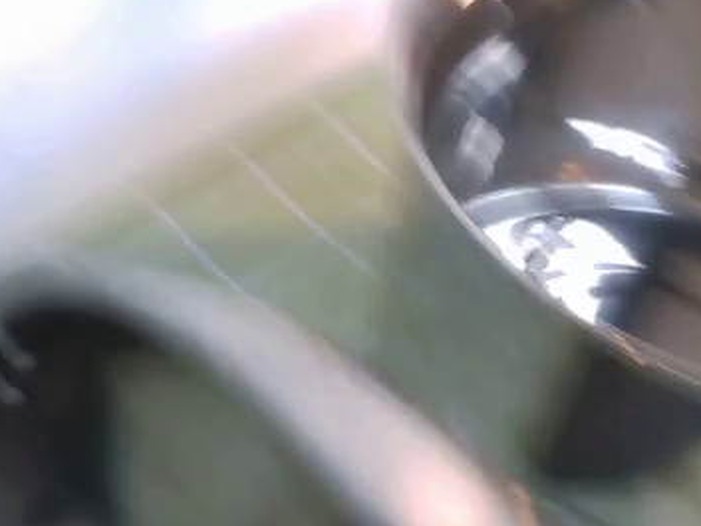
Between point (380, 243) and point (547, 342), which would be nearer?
point (547, 342)

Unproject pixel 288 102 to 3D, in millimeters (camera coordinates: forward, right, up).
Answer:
(577, -30, 77)

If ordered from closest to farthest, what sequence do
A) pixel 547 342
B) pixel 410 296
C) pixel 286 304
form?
pixel 547 342 < pixel 410 296 < pixel 286 304

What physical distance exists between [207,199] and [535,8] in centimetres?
16.1

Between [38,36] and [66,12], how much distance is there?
0.014 meters

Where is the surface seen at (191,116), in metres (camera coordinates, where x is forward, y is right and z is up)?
(0.533, -0.071, 0.065)

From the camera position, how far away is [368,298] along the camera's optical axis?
0.497 m

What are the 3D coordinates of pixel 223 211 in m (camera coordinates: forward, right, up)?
(0.523, -0.056, 0.023)

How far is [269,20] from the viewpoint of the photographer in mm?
533

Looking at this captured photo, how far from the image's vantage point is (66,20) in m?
0.443

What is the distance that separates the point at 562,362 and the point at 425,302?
0.203ft

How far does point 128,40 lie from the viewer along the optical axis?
1.554ft

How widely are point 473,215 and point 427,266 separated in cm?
12.0

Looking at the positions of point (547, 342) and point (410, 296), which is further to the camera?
point (410, 296)

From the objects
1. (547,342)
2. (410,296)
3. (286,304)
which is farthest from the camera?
(286,304)

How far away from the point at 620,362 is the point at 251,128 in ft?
0.926

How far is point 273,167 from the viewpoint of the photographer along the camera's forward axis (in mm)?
545

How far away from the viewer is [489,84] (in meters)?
0.469

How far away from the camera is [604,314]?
491 mm

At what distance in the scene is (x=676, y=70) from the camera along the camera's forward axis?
1.628 ft

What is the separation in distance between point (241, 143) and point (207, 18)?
0.234ft

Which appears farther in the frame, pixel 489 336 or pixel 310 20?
pixel 310 20

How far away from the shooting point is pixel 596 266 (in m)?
0.504
